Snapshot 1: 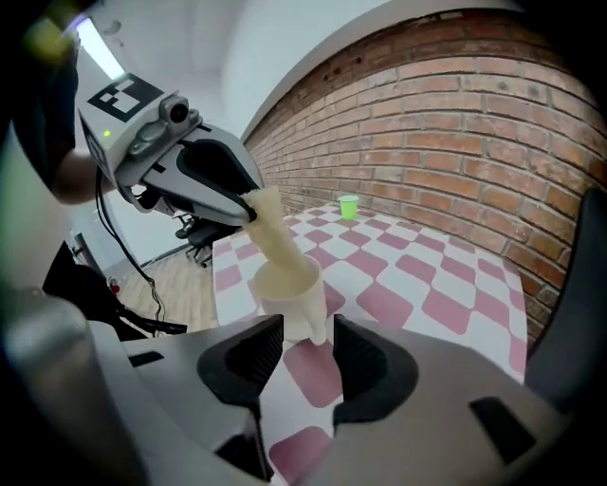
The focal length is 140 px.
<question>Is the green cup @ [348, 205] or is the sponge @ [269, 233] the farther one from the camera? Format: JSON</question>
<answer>{"estimate": "green cup"}</answer>
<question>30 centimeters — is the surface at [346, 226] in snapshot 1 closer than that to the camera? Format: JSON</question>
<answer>{"estimate": false}</answer>
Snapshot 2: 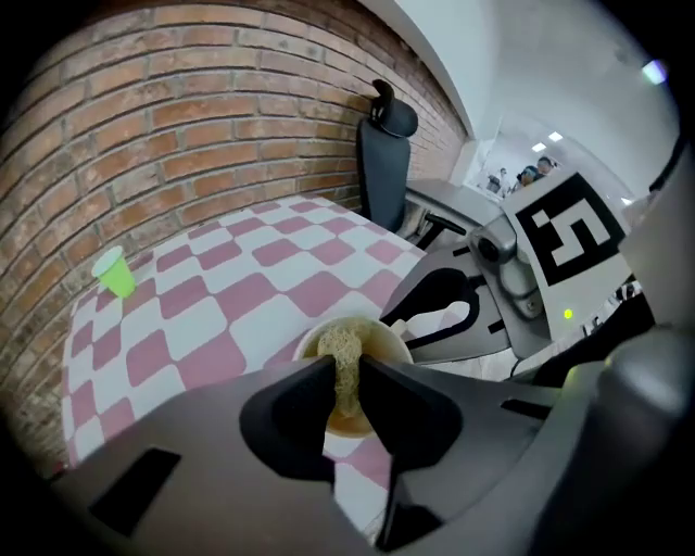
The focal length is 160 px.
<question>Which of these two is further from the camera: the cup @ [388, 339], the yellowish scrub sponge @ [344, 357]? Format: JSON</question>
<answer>{"estimate": "cup"}</answer>
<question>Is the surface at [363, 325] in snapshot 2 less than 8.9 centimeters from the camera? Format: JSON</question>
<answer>{"estimate": false}</answer>
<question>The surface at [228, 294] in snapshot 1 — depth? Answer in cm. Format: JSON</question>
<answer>{"estimate_cm": 28}</answer>
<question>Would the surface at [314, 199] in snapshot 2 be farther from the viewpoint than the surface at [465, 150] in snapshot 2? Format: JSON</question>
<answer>{"estimate": false}</answer>
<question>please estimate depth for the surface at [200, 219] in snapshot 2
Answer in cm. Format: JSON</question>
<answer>{"estimate_cm": 34}</answer>
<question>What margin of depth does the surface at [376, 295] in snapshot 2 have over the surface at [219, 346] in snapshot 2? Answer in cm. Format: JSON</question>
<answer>{"estimate_cm": 10}</answer>
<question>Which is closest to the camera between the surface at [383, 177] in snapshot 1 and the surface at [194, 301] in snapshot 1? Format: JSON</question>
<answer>{"estimate": "surface at [383, 177] in snapshot 1"}</answer>
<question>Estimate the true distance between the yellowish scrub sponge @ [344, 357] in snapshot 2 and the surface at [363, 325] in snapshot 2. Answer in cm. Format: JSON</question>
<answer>{"estimate_cm": 3}</answer>
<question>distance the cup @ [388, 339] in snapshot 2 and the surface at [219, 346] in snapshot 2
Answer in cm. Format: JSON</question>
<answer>{"estimate_cm": 21}</answer>
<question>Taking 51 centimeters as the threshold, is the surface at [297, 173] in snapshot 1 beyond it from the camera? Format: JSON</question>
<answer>{"estimate": true}</answer>
